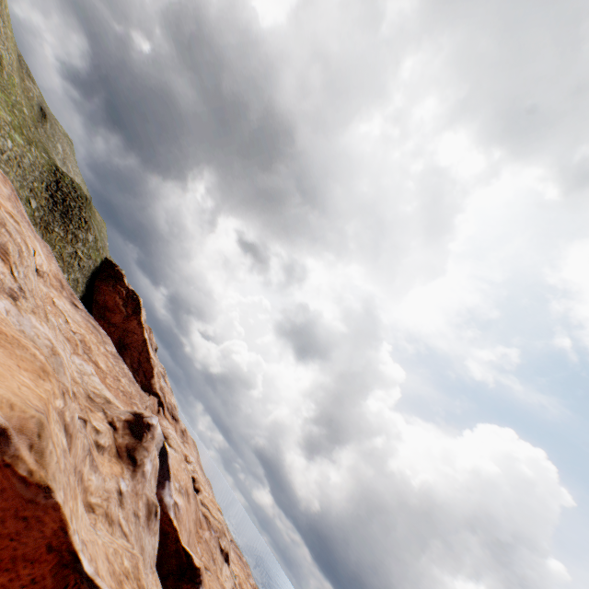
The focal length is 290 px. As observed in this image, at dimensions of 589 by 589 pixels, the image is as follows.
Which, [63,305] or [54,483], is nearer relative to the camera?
[54,483]

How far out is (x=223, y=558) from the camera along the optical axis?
3431 centimetres

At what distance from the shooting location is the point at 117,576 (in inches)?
471

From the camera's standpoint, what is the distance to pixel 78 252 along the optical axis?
146 ft

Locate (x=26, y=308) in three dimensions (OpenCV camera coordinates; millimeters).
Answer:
(-14860, 790, 16312)

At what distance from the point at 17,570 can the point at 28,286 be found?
1668cm

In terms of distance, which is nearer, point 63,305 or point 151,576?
point 151,576

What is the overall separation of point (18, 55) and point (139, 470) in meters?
93.3

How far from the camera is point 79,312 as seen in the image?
33375 mm

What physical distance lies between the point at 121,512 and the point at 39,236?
32.2 m

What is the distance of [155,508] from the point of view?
2120 cm

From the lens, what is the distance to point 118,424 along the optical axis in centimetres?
2147

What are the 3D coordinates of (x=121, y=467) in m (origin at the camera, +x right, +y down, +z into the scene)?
(-11.41, 11.35, 19.38)

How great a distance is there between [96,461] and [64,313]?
18907 millimetres

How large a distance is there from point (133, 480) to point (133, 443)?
2.55 m

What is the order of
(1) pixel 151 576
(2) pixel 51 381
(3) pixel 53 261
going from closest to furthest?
(2) pixel 51 381 → (1) pixel 151 576 → (3) pixel 53 261

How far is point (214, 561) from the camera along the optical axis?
32125 mm

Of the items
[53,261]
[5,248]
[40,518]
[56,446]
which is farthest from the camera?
[53,261]

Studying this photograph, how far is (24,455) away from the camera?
7344 millimetres

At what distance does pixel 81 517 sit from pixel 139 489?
1139 cm

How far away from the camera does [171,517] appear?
82.6 ft

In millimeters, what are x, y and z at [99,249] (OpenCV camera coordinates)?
(-33646, -7715, 50906)

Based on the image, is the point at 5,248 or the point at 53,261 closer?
the point at 5,248
